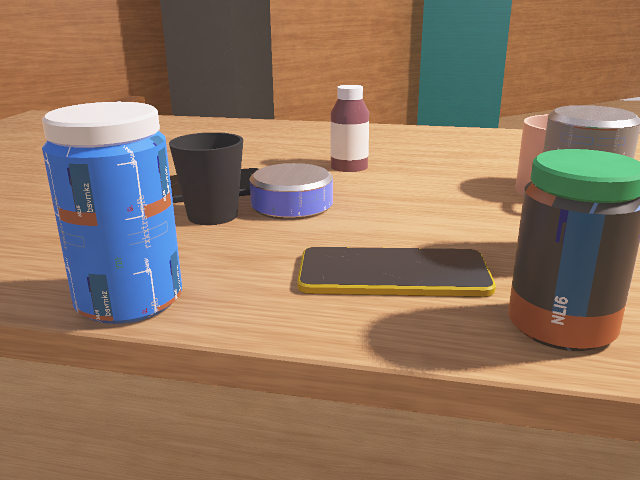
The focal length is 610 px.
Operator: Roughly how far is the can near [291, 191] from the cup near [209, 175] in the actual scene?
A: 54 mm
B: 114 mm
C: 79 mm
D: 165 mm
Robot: C: 79 mm
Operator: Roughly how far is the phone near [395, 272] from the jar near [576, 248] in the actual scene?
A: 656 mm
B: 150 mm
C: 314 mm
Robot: B: 150 mm
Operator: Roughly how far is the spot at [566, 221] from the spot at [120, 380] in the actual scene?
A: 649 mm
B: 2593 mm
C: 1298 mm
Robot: C: 1298 mm
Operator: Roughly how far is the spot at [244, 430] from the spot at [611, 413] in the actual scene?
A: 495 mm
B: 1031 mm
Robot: B: 1031 mm
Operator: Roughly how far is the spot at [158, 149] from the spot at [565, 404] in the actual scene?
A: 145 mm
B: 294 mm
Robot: B: 294 mm
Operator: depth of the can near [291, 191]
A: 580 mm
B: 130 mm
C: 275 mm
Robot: A: 580 mm
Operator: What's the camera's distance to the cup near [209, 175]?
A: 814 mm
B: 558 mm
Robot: B: 558 mm
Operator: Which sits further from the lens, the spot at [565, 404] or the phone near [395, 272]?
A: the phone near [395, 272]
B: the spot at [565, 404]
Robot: A: the phone near [395, 272]
